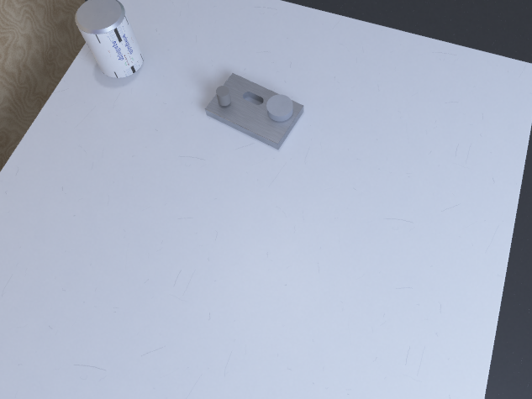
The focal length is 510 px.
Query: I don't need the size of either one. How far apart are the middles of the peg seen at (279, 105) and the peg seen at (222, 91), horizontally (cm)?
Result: 9
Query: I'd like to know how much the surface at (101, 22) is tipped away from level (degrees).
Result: 0
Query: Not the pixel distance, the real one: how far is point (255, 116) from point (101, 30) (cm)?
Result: 26
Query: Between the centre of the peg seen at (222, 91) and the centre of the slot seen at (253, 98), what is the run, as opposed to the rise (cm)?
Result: 5
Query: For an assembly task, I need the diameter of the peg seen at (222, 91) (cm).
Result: 2
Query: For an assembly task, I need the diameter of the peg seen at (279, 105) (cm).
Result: 4
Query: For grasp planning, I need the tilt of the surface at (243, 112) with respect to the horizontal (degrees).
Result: 0
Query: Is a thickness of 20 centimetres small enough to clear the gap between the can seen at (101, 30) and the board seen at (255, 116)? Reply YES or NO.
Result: NO.
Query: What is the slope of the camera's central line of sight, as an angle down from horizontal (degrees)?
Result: 65
